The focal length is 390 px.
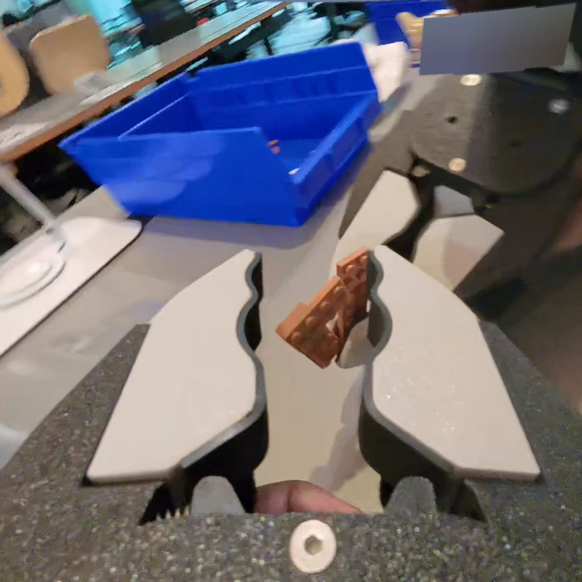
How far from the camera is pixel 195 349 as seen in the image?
8.8 cm

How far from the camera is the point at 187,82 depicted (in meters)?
0.552

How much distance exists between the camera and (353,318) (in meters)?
0.174

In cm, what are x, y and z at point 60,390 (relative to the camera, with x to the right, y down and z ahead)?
(-12.7, 5.5, 22.8)

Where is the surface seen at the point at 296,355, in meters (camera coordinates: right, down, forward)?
(0.004, 0.041, 0.257)

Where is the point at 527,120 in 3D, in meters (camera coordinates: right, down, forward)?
(0.095, -0.069, 0.148)

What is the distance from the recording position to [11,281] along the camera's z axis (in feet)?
1.423

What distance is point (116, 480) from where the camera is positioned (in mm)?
64

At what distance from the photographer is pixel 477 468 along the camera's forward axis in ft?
0.202

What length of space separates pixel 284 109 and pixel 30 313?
367 mm

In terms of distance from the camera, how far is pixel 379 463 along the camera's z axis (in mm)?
75

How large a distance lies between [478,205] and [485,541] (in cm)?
13.6

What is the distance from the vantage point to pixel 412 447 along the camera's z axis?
0.215 feet

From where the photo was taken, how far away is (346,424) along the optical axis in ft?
0.693

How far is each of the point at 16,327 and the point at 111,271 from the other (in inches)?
3.70
